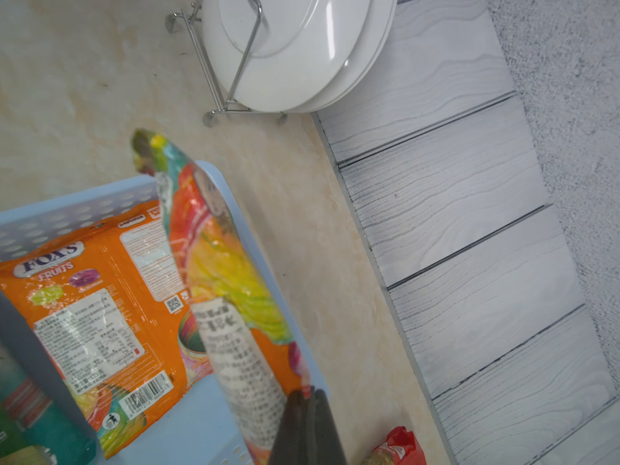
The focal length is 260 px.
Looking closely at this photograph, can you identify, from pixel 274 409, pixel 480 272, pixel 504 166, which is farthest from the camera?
pixel 480 272

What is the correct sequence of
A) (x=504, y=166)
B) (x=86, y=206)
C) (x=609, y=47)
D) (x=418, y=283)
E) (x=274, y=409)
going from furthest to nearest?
(x=418, y=283), (x=504, y=166), (x=609, y=47), (x=86, y=206), (x=274, y=409)

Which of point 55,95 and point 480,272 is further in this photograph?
point 480,272

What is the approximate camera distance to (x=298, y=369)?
0.087m

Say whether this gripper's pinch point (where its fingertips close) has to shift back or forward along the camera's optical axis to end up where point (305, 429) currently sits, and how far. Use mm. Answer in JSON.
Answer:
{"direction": "back", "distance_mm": 22}

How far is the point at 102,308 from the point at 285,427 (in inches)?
7.96

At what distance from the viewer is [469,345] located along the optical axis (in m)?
0.400

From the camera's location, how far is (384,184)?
1.354ft

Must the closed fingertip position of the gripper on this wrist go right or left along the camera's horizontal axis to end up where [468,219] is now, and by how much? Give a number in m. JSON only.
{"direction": "right", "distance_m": 0.212}

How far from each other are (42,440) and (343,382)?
0.308 metres

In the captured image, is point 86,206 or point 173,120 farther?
point 173,120

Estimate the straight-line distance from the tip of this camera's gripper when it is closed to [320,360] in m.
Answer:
0.277

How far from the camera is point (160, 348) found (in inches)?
8.58

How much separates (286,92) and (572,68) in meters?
0.275

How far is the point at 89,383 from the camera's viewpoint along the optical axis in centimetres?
19.0

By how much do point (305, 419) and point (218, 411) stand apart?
0.244m

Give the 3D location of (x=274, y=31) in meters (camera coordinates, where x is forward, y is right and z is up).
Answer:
(0.265, -0.035, 0.181)

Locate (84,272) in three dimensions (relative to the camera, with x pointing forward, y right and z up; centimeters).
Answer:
(19.8, -17.5, -3.0)

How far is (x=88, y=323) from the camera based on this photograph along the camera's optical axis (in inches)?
7.64

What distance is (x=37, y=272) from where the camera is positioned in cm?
18.4

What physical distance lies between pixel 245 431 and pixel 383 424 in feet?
1.306

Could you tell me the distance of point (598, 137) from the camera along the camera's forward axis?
25.9 cm

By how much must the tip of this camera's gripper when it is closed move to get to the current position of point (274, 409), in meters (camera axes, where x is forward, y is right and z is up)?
(-0.011, -0.011, 0.003)

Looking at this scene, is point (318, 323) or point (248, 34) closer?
point (248, 34)

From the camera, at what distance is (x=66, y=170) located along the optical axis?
0.780 ft

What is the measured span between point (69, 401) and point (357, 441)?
337 millimetres

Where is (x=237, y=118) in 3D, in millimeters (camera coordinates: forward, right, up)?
(356, -97, 141)
